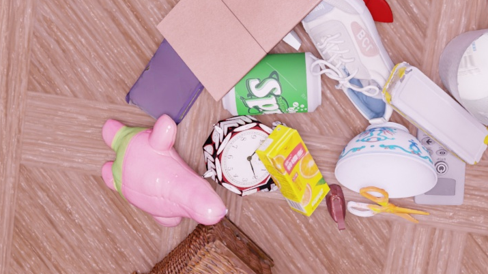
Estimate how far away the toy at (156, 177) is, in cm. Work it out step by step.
Opposite edges: (110, 119), (175, 226)
Real size across the view ≈ 18.1 cm
Size in pixels = √((175 - 110)² + (226 - 119)²) = 125 px
Focal length ≈ 630 px
Distance from the camera = focal length × real size / size in pixels = 630 × 18.1 / 125 = 91.2 cm
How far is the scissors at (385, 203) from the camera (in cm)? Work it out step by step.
Opposite edges: (347, 203), (429, 213)
Real size across the view ≈ 12.6 cm
Size in pixels = √((429 - 347)² + (213 - 203)²) = 83 px
Distance from the camera = focal length × real size / size in pixels = 630 × 12.6 / 83 = 95.6 cm
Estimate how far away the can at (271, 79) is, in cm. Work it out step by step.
Opposite edges: (222, 97), (321, 92)
Real size across the view ≈ 14.3 cm
Size in pixels = √((321 - 222)² + (97 - 92)²) = 99 px
Distance from the camera = focal length × real size / size in pixels = 630 × 14.3 / 99 = 91.0 cm
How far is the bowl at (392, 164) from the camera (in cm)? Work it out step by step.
Opposite edges: (334, 172), (436, 172)
Real size across the view ≈ 14.9 cm
Size in pixels = 436 - 334 = 102 px
Distance from the camera = focal length × real size / size in pixels = 630 × 14.9 / 102 = 92.0 cm
